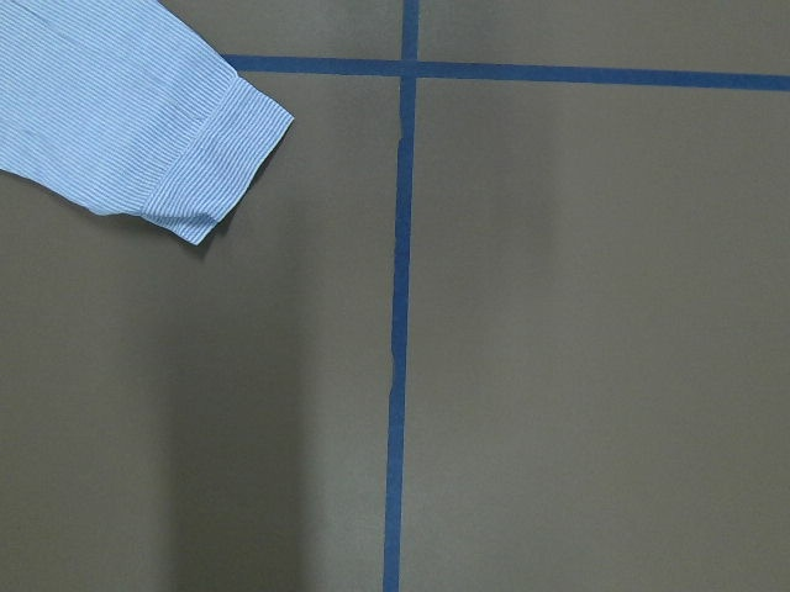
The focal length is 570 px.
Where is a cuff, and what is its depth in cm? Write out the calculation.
Location: (210, 178)
Endpoints: (171, 230), (267, 97)
Apparent span = sqrt((267 - 171)**2 + (230 - 97)**2) = 164 px
Real span ~ 10.2 cm
Distance from the camera = focal length * real span / apparent span = 570 * 10.2 / 164 = 35.5 cm
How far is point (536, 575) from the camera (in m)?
0.36
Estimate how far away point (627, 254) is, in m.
0.36
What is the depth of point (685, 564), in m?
0.36
